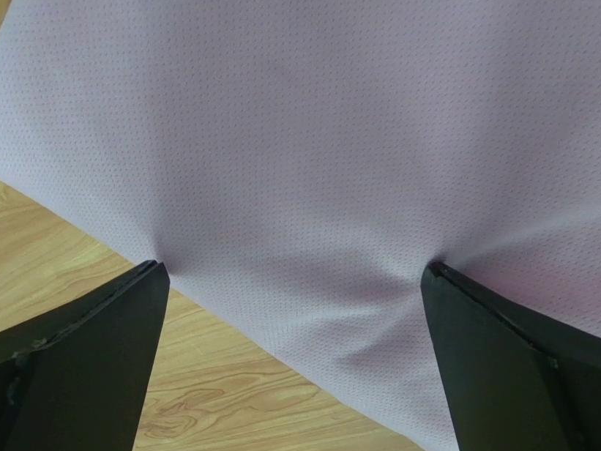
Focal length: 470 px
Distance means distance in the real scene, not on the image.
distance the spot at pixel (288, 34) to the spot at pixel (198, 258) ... 82 millimetres
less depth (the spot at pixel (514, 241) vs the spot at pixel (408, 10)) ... the spot at pixel (408, 10)
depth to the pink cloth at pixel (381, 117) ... 130 millimetres
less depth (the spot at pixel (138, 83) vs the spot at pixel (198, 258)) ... the spot at pixel (138, 83)
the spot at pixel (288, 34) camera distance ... 124 millimetres
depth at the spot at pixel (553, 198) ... 128 millimetres
